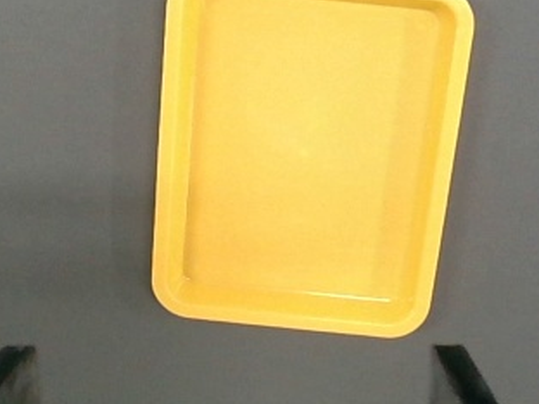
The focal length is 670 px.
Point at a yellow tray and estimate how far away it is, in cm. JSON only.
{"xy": [313, 149], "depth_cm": 62.8}
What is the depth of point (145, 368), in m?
0.690
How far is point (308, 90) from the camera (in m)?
0.616
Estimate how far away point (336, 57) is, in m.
0.609
